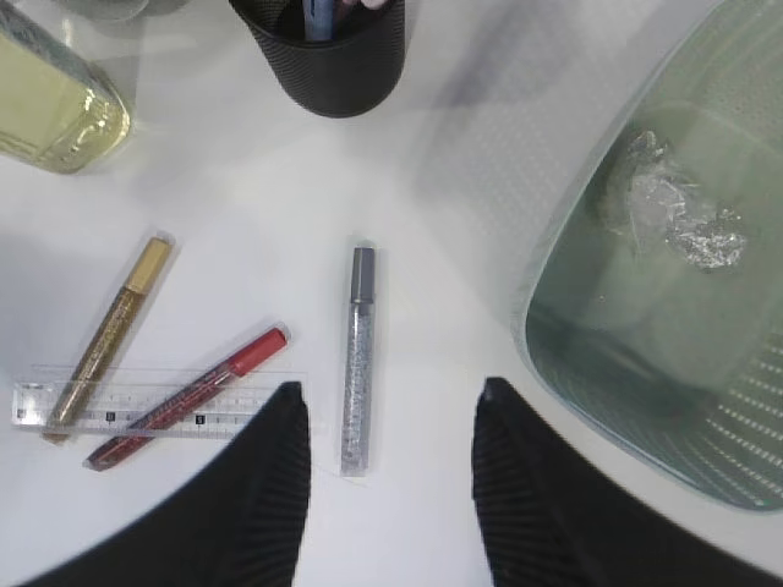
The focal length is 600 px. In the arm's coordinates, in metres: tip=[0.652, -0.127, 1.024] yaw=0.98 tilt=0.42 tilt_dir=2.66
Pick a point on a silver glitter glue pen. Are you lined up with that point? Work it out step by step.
Silver glitter glue pen: pixel (355, 455)
Where the gripper would land: (400, 310)
Offset right in the picture: about -0.024 m
Offset up in the picture: about -0.080 m
Picture right, in the arm's axes = (cos(yaw), sin(yaw)) = (cos(0.98), sin(0.98)) = (0.557, 0.830)
Picture up, in the arm's axes = (-sin(yaw), cos(yaw)) = (-0.830, 0.557)
Move = offset right * picture right + offset up * picture up = -0.024 * (0.557, 0.830) + (-0.080) * (-0.830, 0.557) = (0.053, -0.064) m
New position = tip + move = (0.652, -0.127) + (0.053, -0.064) = (0.705, -0.191) m
Length of the move = sqrt(0.053^2 + (-0.064)^2) = 0.083 m
Lined up (within 0.02 m)? 0.083 >= 0.02, so no
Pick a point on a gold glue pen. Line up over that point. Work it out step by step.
Gold glue pen: pixel (99, 355)
Where the gripper would land: (400, 310)
Offset right in the picture: about -0.170 m
Offset up in the picture: about -0.025 m
Picture right, in the arm's axes = (cos(yaw), sin(yaw)) = (cos(0.98), sin(0.98)) = (0.557, 0.830)
Picture up, in the arm's axes = (-sin(yaw), cos(yaw)) = (-0.830, 0.557)
Move = offset right * picture right + offset up * picture up = -0.170 * (0.557, 0.830) + (-0.025) * (-0.830, 0.557) = (-0.074, -0.155) m
New position = tip + move = (0.652, -0.127) + (-0.074, -0.155) = (0.578, -0.282) m
Length of the move = sqrt((-0.074)^2 + (-0.155)^2) = 0.172 m
Lined up before moving (within 0.02 m)? 0.172 >= 0.02, so no
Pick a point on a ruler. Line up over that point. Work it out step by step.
Ruler: pixel (118, 404)
Where the gripper would land: (400, 310)
Offset right in the picture: about -0.160 m
Offset up in the picture: about -0.053 m
Picture right, in the arm's axes = (cos(yaw), sin(yaw)) = (cos(0.98), sin(0.98)) = (0.557, 0.830)
Picture up, in the arm's axes = (-sin(yaw), cos(yaw)) = (-0.830, 0.557)
Move = offset right * picture right + offset up * picture up = -0.160 * (0.557, 0.830) + (-0.053) * (-0.830, 0.557) = (-0.045, -0.162) m
New position = tip + move = (0.652, -0.127) + (-0.045, -0.162) = (0.607, -0.289) m
Length of the move = sqrt((-0.045)^2 + (-0.162)^2) = 0.168 m
Lined up before moving (within 0.02 m)? 0.168 >= 0.02, so no
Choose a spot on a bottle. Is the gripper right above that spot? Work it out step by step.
Bottle: pixel (64, 116)
Where the gripper would land: (400, 310)
Offset right in the picture: about -0.171 m
Offset up in the picture: about 0.103 m
Picture right, in the arm's axes = (cos(yaw), sin(yaw)) = (cos(0.98), sin(0.98)) = (0.557, 0.830)
Picture up, in the arm's axes = (-sin(yaw), cos(yaw)) = (-0.830, 0.557)
Move = offset right * picture right + offset up * picture up = -0.171 * (0.557, 0.830) + 0.103 * (-0.830, 0.557) = (-0.181, -0.085) m
New position = tip + move = (0.652, -0.127) + (-0.181, -0.085) = (0.471, -0.212) m
Length of the move = sqrt((-0.181)^2 + (-0.085)^2) = 0.200 m
Lined up (within 0.02 m)? 0.200 >= 0.02, so no
